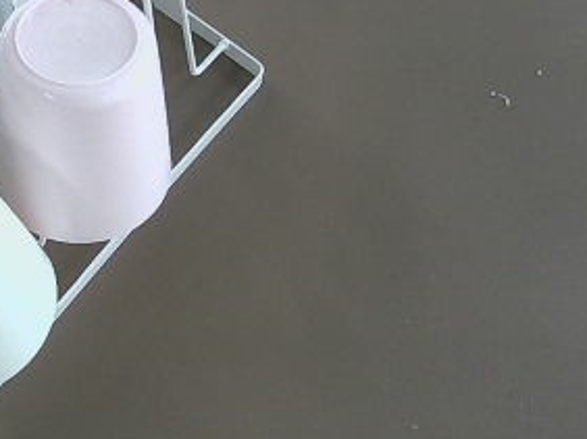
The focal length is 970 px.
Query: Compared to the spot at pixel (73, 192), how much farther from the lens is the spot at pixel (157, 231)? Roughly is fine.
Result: around 12 cm
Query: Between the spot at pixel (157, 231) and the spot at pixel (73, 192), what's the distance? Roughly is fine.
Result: around 13 cm
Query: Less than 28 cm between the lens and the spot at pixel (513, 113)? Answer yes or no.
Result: no
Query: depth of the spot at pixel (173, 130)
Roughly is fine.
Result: around 50 cm
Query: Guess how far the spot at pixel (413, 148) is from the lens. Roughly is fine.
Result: around 51 cm
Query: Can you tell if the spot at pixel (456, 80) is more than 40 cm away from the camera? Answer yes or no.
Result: yes
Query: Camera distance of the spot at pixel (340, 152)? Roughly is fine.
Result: around 51 cm
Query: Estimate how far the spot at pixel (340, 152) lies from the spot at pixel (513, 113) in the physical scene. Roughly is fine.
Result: around 9 cm
